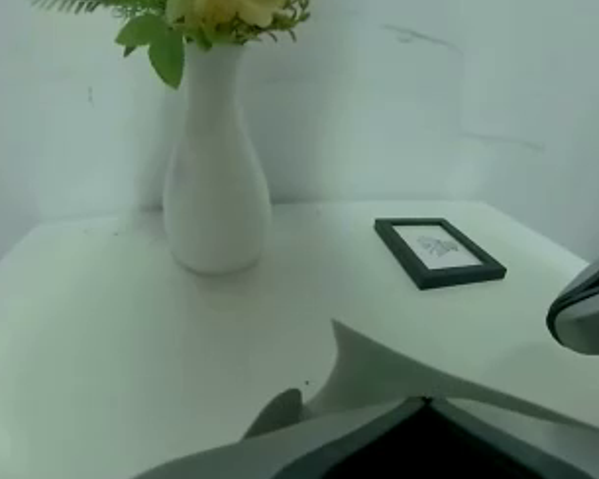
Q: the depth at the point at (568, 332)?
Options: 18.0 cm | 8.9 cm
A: 8.9 cm
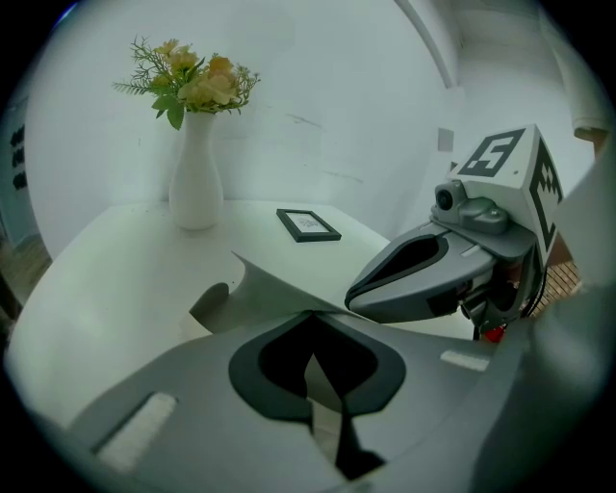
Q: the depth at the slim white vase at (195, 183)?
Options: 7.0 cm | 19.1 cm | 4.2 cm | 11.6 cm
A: 19.1 cm
